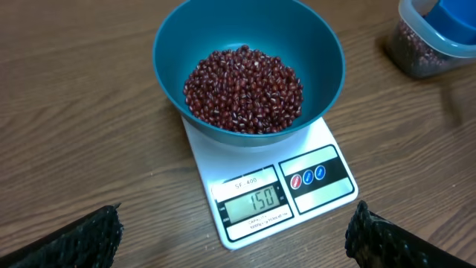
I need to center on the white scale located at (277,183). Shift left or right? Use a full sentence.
The side of the gripper that the white scale located at (277,183) is on is the right.

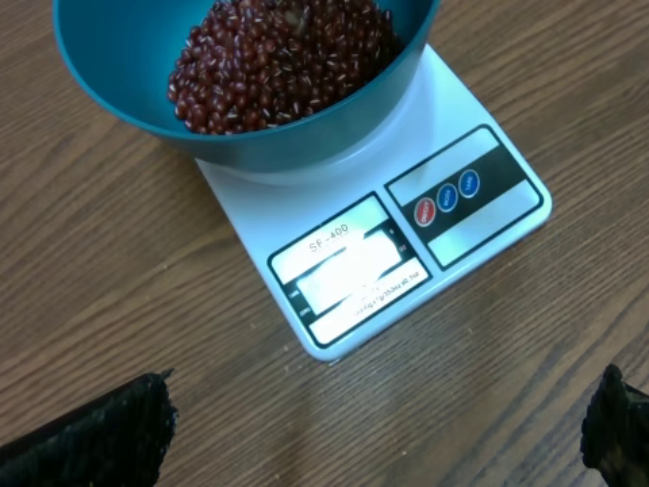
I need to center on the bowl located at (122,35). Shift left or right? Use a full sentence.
The side of the gripper that the bowl located at (122,35) is on is the left.

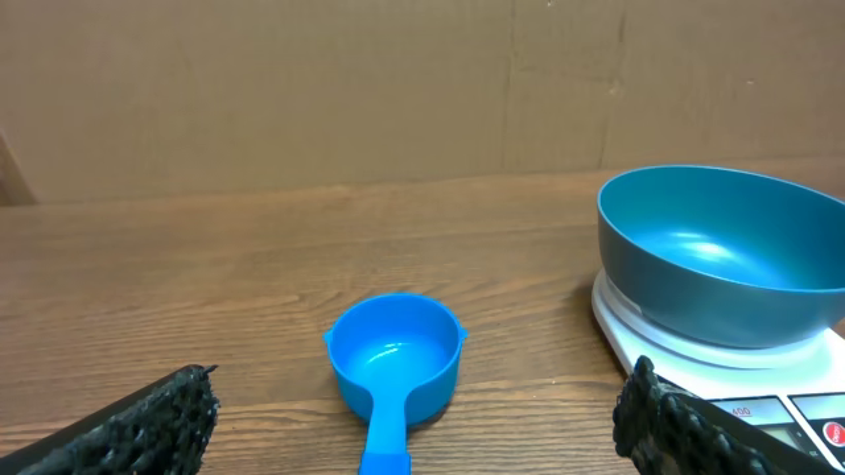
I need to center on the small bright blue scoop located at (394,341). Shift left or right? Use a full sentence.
The side of the gripper that the small bright blue scoop located at (394,341) is on is the left.

